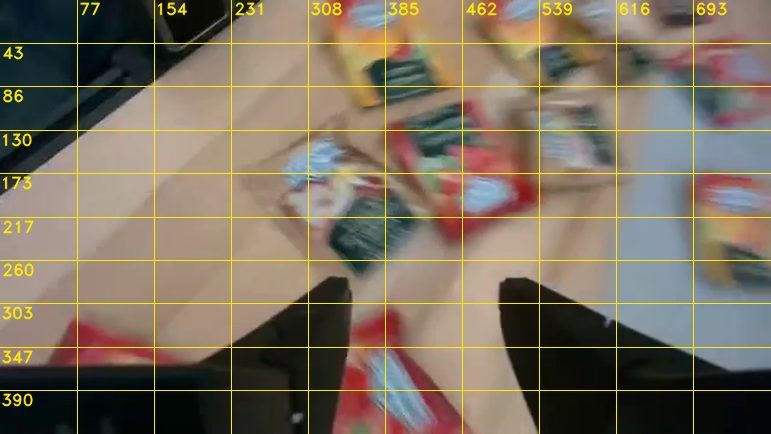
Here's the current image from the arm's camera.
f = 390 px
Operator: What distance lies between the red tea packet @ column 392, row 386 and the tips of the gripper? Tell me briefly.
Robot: The fingertips are 2.9 inches from the red tea packet @ column 392, row 386.
